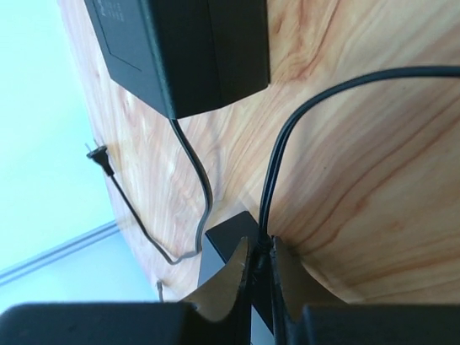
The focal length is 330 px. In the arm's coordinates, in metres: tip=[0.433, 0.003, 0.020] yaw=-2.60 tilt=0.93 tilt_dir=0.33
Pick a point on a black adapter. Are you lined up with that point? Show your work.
Black adapter: pixel (189, 56)
Where the gripper would land if lowered straight down: (276, 238)
Gap right in the picture ≈ -0.002 m
Gap up in the picture ≈ 0.086 m
Picture right, in the arm's axes = (cos(yaw), sin(yaw)) = (cos(-2.60), sin(-2.60)) = (-0.857, -0.516)
Picture up, in the arm's axes = (-sin(yaw), cos(yaw)) = (0.516, -0.857)
Move = gap right * picture right + gap up * picture up = -0.002 * (-0.857, -0.516) + 0.086 * (0.516, -0.857) = (0.046, -0.073) m
New position = tip + move = (0.433, 0.003) + (0.046, -0.073) = (0.479, -0.070) m
Distance to move = sqrt(0.046^2 + (-0.073)^2) = 0.086 m
Lined up (within 0.02 m)? 0.086 >= 0.02, so no
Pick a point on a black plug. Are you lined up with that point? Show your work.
Black plug: pixel (98, 155)
Where the gripper would land if lowered straight down: (276, 238)
Gap right in the picture ≈ -0.380 m
Gap up in the picture ≈ -0.133 m, ignoring height (the point only appears above the landing spot because of the viewpoint)
Picture right, in the arm's axes = (cos(yaw), sin(yaw)) = (cos(-2.60), sin(-2.60)) = (-0.857, -0.516)
Picture up, in the arm's axes = (-sin(yaw), cos(yaw)) = (0.516, -0.857)
Move = gap right * picture right + gap up * picture up = -0.380 * (-0.857, -0.516) + (-0.133) * (0.516, -0.857) = (0.257, 0.310) m
New position = tip + move = (0.433, 0.003) + (0.257, 0.310) = (0.690, 0.313) m
Distance to move = sqrt(0.257^2 + 0.310^2) = 0.403 m
Lined up (within 0.02 m)? 0.403 >= 0.02, so no
